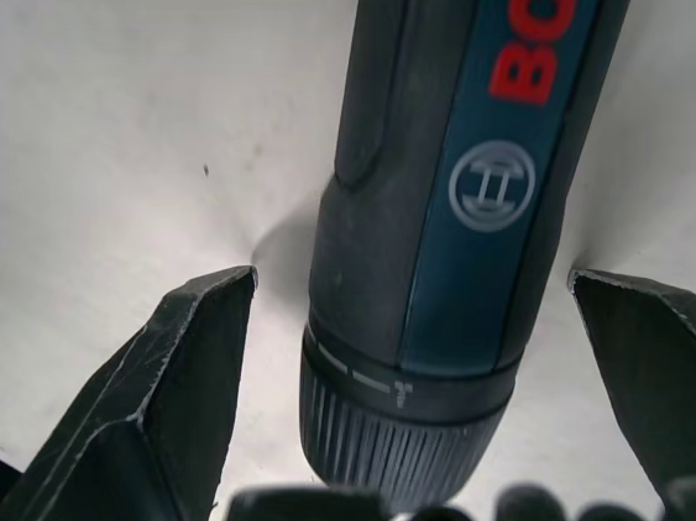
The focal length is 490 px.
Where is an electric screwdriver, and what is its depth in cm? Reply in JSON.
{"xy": [486, 32], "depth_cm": 6.0}
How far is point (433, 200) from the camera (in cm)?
6.6
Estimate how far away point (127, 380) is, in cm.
6.1
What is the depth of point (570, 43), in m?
0.062
